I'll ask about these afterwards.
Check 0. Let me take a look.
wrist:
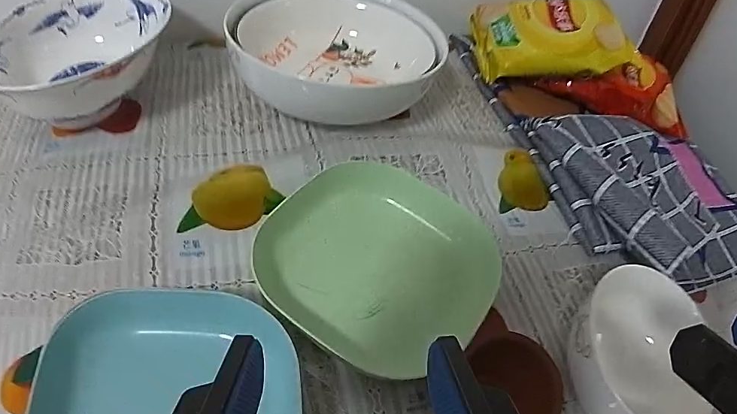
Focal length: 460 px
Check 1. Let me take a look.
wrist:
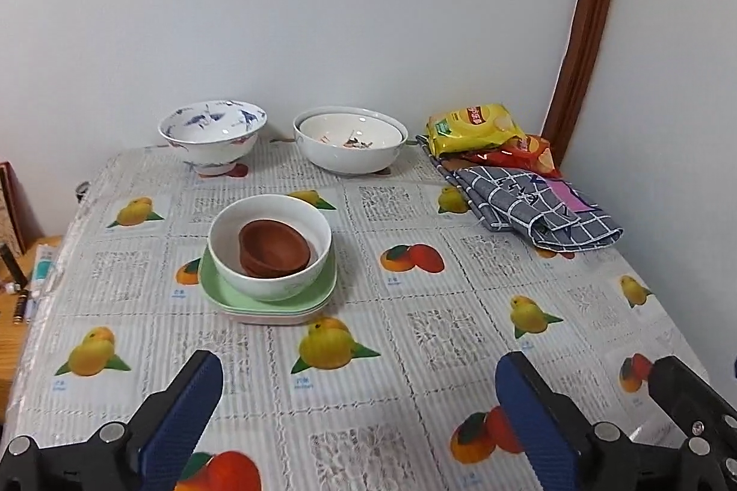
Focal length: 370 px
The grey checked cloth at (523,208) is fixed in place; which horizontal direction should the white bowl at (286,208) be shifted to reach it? right
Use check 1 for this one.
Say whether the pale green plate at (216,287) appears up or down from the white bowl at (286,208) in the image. down
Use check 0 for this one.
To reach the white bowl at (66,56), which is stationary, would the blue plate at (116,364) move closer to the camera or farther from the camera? farther
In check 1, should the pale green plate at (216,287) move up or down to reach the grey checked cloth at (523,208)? up
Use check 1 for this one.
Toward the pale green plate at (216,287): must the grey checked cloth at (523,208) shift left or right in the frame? left
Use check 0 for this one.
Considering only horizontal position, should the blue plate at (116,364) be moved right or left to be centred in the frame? right
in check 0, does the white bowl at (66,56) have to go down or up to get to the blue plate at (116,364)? down
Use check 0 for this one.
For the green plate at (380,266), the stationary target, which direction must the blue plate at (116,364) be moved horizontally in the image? right
